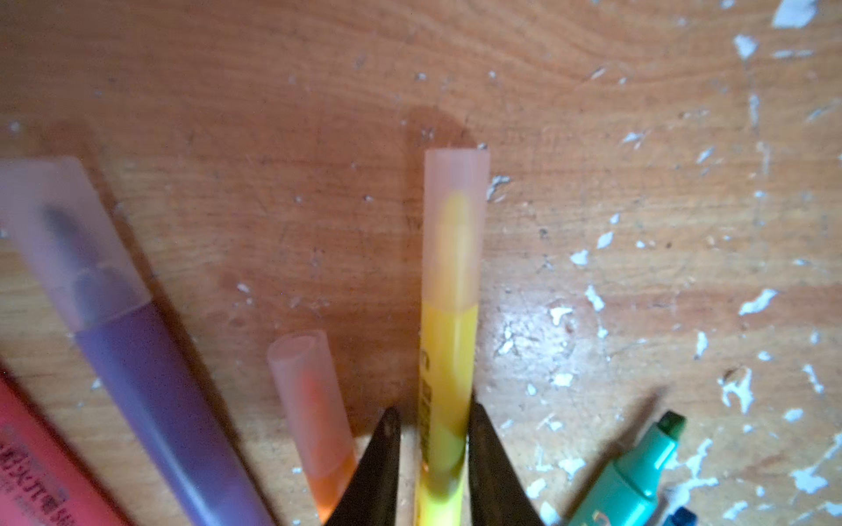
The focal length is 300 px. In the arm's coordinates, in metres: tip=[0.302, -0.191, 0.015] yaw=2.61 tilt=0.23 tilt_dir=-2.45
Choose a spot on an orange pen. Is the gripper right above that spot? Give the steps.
Orange pen: pixel (330, 485)
Where the gripper would land: (426, 421)
Offset right in the picture ≈ -0.029 m
Offset up in the picture ≈ -0.009 m
Picture right, in the arm's axes = (cos(yaw), sin(yaw)) = (cos(2.61), sin(2.61)) = (-0.862, 0.507)
Picture up, in the arm's axes = (-sin(yaw), cos(yaw)) = (-0.507, -0.862)
Move = offset right * picture right + offset up * picture up = -0.029 * (-0.862, 0.507) + (-0.009) * (-0.507, -0.862) = (0.030, -0.007) m
Target = tip + move = (0.302, -0.191) + (0.030, -0.007) = (0.332, -0.198) m
Distance to move = sqrt(0.030^2 + (-0.007)^2) = 0.031 m
Lined up (within 0.02 m)? 0.031 >= 0.02, so no
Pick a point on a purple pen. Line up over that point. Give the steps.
Purple pen: pixel (159, 387)
Where the gripper would land: (426, 421)
Offset right in the picture ≈ -0.070 m
Offset up in the picture ≈ 0.023 m
Picture right, in the arm's axes = (cos(yaw), sin(yaw)) = (cos(2.61), sin(2.61)) = (-0.862, 0.507)
Picture up, in the arm's axes = (-sin(yaw), cos(yaw)) = (-0.507, -0.862)
Move = offset right * picture right + offset up * picture up = -0.070 * (-0.862, 0.507) + 0.023 * (-0.507, -0.862) = (0.049, -0.055) m
Target = tip + move = (0.302, -0.191) + (0.049, -0.055) = (0.351, -0.246) m
Distance to move = sqrt(0.049^2 + (-0.055)^2) = 0.074 m
Already lined up (within 0.02 m)? 0.074 >= 0.02, so no
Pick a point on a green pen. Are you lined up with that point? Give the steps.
Green pen: pixel (637, 474)
Where the gripper would land: (426, 421)
Offset right in the picture ≈ 0.069 m
Offset up in the picture ≈ -0.016 m
Picture right, in the arm's axes = (cos(yaw), sin(yaw)) = (cos(2.61), sin(2.61)) = (-0.862, 0.507)
Picture up, in the arm's axes = (-sin(yaw), cos(yaw)) = (-0.507, -0.862)
Move = offset right * picture right + offset up * picture up = 0.069 * (-0.862, 0.507) + (-0.016) * (-0.507, -0.862) = (-0.051, 0.049) m
Target = tip + move = (0.302, -0.191) + (-0.051, 0.049) = (0.251, -0.142) m
Distance to move = sqrt((-0.051)^2 + 0.049^2) = 0.071 m
Lined up (within 0.02 m)? 0.071 >= 0.02, so no
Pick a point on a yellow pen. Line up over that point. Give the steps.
Yellow pen: pixel (448, 364)
Where the gripper would land: (426, 421)
Offset right in the picture ≈ 0.004 m
Offset up in the picture ≈ 0.028 m
Picture right, in the arm's axes = (cos(yaw), sin(yaw)) = (cos(2.61), sin(2.61)) = (-0.862, 0.507)
Picture up, in the arm's axes = (-sin(yaw), cos(yaw)) = (-0.507, -0.862)
Move = offset right * picture right + offset up * picture up = 0.004 * (-0.862, 0.507) + 0.028 * (-0.507, -0.862) = (-0.018, -0.022) m
Target = tip + move = (0.302, -0.191) + (-0.018, -0.022) = (0.284, -0.213) m
Distance to move = sqrt((-0.018)^2 + (-0.022)^2) = 0.028 m
Already lined up (within 0.02 m)? 0.028 >= 0.02, so no
